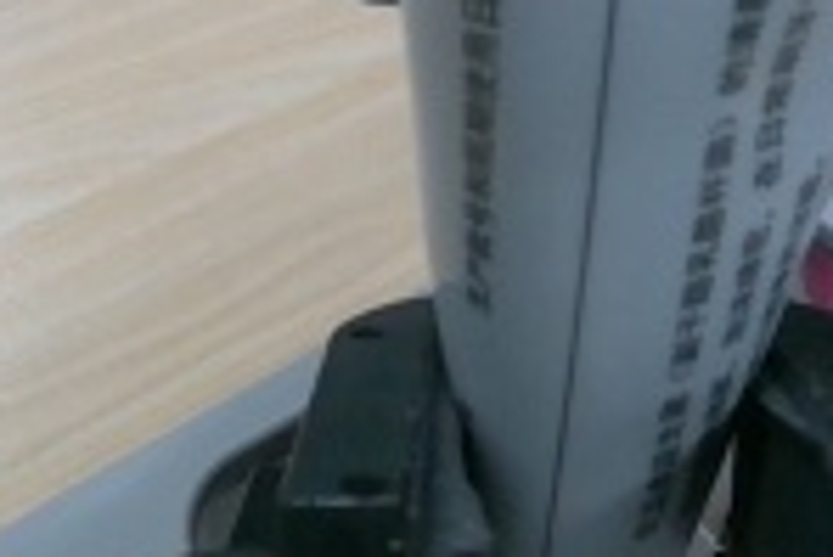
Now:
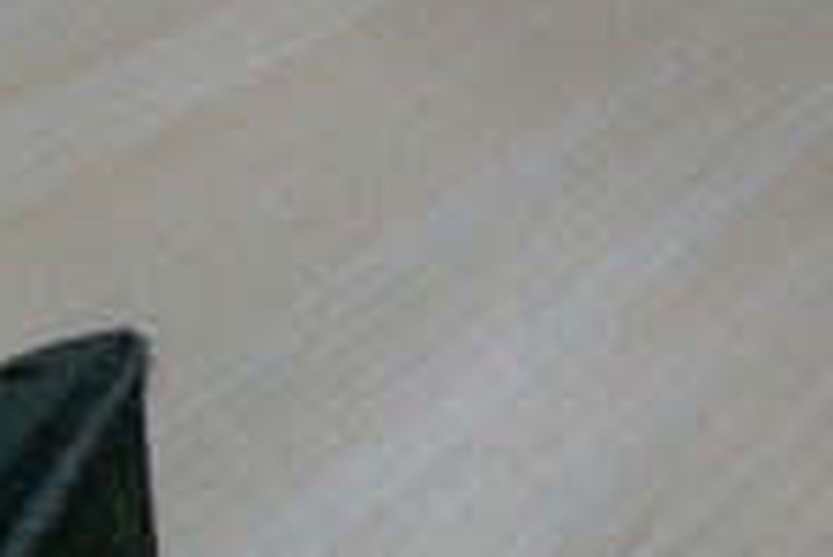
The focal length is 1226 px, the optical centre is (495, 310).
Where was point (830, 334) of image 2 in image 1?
out of view
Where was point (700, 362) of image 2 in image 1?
out of view
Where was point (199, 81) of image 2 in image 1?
out of view
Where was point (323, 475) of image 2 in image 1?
out of view
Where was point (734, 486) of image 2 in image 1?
out of view
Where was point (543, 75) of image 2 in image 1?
out of view
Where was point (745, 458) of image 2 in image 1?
out of view
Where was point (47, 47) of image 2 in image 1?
out of view
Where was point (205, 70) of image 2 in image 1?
out of view
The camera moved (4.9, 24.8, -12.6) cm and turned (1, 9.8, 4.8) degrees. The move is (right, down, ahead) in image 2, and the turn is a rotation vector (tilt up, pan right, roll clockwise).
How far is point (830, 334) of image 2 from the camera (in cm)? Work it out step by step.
Same point in image 1: out of view, so can't triangulate
Estimated depth ~ 20.2 cm
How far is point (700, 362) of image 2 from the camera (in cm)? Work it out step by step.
Same point in image 1: out of view, so can't triangulate
Estimated depth ~ 19.4 cm
